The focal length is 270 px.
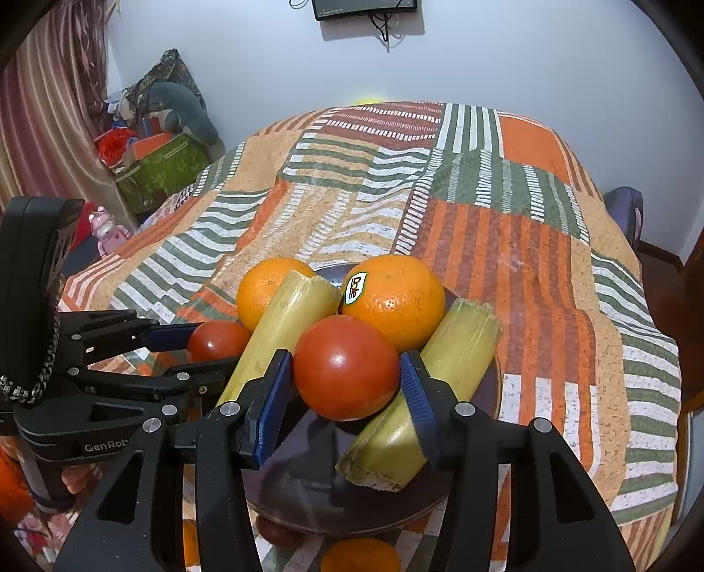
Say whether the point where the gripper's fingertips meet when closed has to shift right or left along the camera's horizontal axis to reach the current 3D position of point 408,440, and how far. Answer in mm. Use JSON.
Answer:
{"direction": "right", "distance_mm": 27}

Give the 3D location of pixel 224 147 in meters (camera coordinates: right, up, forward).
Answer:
(-0.688, 0.830, 1.299)

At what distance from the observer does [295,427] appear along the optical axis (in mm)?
148

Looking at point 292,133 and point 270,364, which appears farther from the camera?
point 292,133

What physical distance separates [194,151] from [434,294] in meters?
1.58

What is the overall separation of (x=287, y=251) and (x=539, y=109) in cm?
117.5

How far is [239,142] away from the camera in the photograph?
49.49 inches

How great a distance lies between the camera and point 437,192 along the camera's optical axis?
0.889 ft

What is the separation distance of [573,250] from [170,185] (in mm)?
1542

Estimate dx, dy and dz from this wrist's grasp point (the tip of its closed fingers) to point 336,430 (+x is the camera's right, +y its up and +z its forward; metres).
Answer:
(-0.006, -0.043, 0.012)

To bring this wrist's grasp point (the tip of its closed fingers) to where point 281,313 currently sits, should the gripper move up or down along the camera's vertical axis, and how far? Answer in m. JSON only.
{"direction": "up", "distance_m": 0.025}

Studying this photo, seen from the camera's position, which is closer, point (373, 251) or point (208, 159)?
point (373, 251)

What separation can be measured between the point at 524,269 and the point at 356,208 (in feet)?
0.64

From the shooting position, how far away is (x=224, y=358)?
0.14 metres

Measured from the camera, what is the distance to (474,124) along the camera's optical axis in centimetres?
35.0

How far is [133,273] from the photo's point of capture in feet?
0.88

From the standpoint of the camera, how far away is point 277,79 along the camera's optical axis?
0.94m

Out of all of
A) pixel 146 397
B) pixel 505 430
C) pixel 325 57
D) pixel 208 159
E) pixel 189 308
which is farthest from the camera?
pixel 208 159

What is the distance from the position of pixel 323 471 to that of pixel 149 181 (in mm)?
1459

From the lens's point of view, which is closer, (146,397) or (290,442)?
(146,397)

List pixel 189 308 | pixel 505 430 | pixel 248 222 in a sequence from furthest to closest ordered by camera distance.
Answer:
pixel 248 222
pixel 189 308
pixel 505 430

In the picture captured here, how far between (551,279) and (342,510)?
9.76 inches

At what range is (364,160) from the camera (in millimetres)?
339

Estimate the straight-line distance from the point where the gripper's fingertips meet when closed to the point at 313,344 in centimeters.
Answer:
2.6

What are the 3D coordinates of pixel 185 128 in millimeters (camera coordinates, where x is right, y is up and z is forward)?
(-852, 878, 1086)

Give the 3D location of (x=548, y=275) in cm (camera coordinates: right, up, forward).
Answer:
(19.1, 1.5, 20.2)

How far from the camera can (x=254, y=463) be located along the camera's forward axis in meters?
0.06
